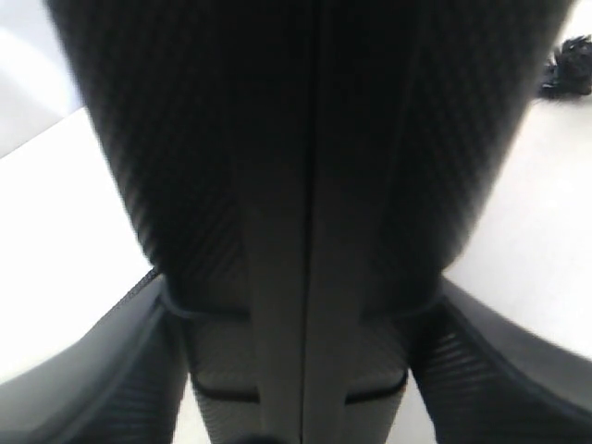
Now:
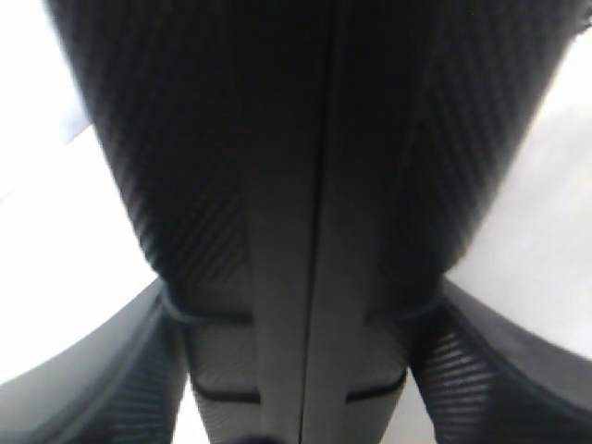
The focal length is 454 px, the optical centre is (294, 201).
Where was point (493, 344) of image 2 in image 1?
on the gripper
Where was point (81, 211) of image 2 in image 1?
[102, 175]
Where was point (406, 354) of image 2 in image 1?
on the gripper
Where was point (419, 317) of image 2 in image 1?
on the gripper
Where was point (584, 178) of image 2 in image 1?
out of view
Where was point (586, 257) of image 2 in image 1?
out of view
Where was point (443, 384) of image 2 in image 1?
on the gripper
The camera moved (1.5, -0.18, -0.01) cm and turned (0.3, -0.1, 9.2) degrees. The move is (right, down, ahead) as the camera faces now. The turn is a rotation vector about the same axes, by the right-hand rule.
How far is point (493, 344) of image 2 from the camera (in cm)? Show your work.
Match in image 1: it moves with the camera, so can't triangulate
Depth by eye ≈ 8.1 cm
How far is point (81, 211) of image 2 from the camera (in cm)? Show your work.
Match in image 1: (102, 175)
Lens distortion: small
Without the rotation = (102, 175) rotated by (-0.3, 0.1, -9.2) degrees = (101, 208)
Disparity in x = 101 - 81 = 20 px
Pixels from centre = 101 - 294 = -193 px
Depth = (focal length * move right - pixels from centre * move ahead) / disparity = (454 * 1.5 - (-193) * (-0.01)) / 20 = (681 - 1.93) / 20 = 679.07 / 20 = 34.0 cm
